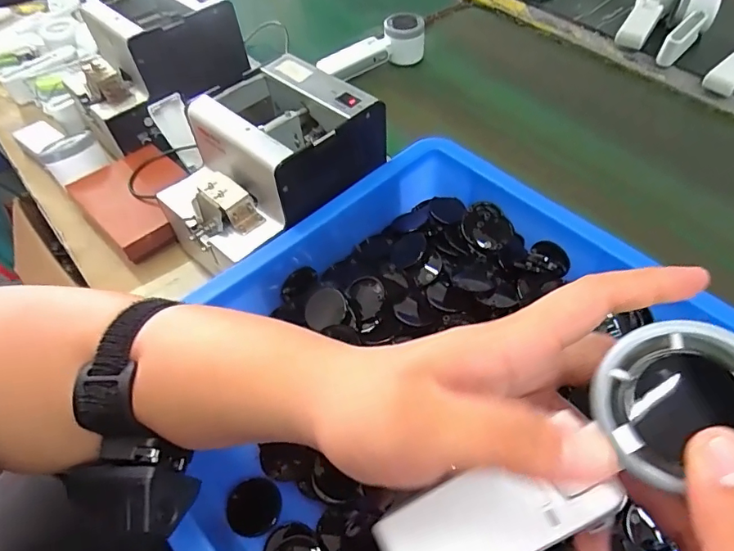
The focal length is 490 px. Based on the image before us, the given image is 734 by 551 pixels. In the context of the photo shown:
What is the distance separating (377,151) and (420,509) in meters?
0.33

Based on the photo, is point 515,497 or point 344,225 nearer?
point 515,497

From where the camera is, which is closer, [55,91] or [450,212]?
[450,212]

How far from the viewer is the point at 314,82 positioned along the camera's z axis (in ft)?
1.49

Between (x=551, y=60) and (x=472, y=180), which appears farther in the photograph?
(x=551, y=60)

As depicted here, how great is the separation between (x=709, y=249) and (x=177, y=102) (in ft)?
2.07

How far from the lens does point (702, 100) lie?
670 mm

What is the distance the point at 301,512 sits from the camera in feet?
1.15

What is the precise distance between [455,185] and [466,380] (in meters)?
0.34

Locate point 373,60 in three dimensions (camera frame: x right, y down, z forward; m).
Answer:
(0.010, -0.315, 0.715)

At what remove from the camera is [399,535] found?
0.21 m

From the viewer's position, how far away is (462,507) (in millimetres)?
203

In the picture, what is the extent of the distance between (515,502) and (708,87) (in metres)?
0.72

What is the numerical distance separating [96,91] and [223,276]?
0.31 metres

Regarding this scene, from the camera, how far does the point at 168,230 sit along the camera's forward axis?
0.50 meters

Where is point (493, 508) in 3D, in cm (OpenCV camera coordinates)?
(5.2, 9.5, 19.7)

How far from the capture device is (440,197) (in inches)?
19.52

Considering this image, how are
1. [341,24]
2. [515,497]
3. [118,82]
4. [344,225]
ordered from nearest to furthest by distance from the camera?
[515,497] → [344,225] → [118,82] → [341,24]

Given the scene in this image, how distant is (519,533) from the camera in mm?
191

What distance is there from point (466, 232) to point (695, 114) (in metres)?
0.45

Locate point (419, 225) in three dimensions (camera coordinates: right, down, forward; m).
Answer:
(0.051, -0.049, 0.473)

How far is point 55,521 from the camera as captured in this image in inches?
17.46

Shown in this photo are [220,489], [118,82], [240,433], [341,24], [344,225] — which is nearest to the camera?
[240,433]
